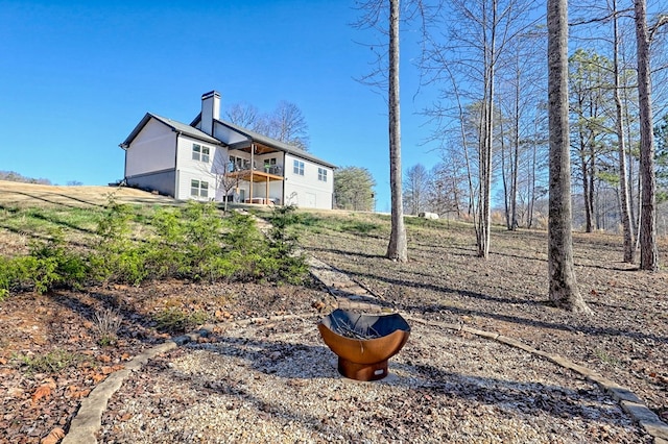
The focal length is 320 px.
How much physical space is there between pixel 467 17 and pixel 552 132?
505cm

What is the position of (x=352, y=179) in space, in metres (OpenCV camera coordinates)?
(2.02, -4.67, 35.12)

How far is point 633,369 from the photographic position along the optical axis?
8.83 ft

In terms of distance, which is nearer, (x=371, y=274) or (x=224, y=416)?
(x=224, y=416)

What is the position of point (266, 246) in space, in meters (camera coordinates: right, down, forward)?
(-1.07, 0.39, 5.04)

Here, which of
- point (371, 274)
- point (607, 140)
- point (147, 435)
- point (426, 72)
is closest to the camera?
point (147, 435)

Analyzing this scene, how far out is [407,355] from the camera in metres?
2.77

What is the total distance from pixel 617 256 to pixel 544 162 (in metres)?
10.4

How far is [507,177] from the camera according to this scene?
2047 centimetres

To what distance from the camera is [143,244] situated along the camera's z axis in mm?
4594

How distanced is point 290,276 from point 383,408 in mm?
3060

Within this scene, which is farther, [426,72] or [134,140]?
[134,140]

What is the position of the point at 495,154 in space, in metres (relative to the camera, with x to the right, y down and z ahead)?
(8.61, -3.59, 16.97)

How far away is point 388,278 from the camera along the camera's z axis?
5672mm

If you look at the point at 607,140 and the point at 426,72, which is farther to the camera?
the point at 607,140

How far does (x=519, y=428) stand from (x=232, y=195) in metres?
19.9

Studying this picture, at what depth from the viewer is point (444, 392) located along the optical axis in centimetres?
217

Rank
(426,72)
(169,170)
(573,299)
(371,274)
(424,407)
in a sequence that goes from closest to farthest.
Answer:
(424,407), (573,299), (371,274), (426,72), (169,170)

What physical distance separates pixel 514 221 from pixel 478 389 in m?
15.0

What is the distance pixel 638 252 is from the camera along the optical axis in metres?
9.44

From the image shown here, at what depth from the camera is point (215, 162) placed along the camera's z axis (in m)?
19.4

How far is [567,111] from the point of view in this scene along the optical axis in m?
4.34

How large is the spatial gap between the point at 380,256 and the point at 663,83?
976cm
